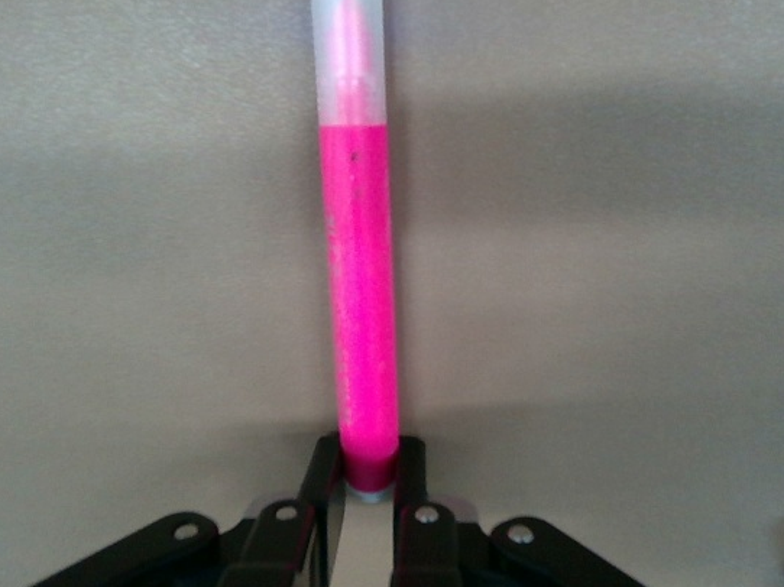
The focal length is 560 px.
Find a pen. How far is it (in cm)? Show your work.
Pixel: (360, 284)
Opposite edges: (326, 222), (391, 218)
Apparent size = sqrt((391 - 326)**2 + (222 - 218)**2) = 65 px
Physical size ~ 1.5 cm
Distance = focal length * physical size / apparent size = 560 * 1.5 / 65 = 12.9 cm
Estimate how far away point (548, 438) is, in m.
0.157
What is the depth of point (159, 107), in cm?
13.5
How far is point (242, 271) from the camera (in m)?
0.146
